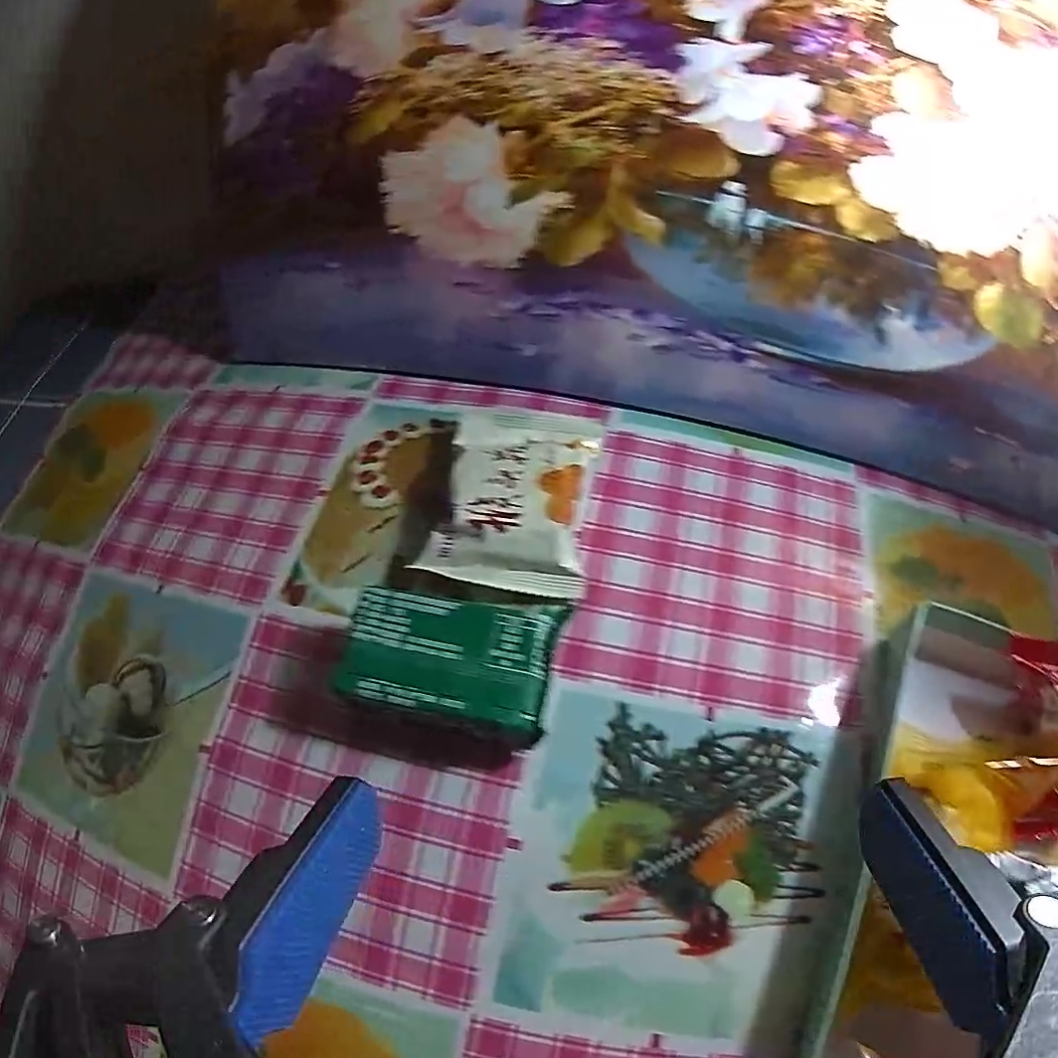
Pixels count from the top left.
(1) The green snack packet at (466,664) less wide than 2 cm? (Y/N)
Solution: N
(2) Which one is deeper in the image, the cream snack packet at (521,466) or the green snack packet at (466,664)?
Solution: the cream snack packet
